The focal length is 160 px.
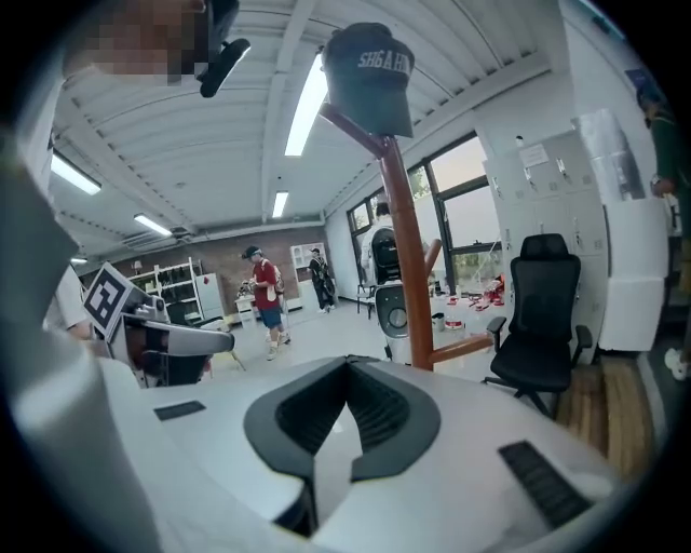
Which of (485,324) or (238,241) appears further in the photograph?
(238,241)

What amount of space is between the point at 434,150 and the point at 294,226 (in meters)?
4.673

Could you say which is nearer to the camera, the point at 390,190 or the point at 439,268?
the point at 390,190

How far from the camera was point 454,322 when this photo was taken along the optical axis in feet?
6.214

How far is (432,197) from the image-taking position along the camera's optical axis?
8.121 ft

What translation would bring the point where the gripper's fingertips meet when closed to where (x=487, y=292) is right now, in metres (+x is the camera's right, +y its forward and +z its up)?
(1.924, 1.673, -0.201)

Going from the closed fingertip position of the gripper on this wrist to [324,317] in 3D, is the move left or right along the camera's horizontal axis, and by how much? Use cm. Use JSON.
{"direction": "left", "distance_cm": 58.0}

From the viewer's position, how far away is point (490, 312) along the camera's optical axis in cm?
140.5

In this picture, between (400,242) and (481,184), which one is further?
(481,184)

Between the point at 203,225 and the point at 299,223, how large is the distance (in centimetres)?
312.7

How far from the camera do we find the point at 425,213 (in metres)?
2.762

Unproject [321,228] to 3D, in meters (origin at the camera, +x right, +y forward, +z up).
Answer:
(-0.939, 6.117, 1.739)

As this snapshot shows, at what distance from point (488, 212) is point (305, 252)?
530.2cm

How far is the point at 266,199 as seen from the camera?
3.319m

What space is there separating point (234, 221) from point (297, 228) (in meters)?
2.132

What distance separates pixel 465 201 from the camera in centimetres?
205.1

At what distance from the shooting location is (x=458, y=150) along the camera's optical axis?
1.891m

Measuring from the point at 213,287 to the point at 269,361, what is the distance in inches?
115.40

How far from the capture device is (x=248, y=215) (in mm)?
4353

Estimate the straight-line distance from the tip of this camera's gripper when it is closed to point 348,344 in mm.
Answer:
2821

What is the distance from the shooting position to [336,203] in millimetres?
4841

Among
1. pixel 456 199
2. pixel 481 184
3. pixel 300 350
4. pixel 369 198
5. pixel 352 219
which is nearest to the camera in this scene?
pixel 481 184

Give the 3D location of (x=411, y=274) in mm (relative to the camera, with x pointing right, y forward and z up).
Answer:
(85, 199, -2)

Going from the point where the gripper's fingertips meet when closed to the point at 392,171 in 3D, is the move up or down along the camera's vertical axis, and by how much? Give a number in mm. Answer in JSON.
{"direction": "up", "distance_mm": 195}

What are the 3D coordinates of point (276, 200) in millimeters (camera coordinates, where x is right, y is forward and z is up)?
(-1434, 3090, 1529)

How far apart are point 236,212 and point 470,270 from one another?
18.097ft

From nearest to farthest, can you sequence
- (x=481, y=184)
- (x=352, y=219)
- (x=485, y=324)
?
1. (x=485, y=324)
2. (x=481, y=184)
3. (x=352, y=219)
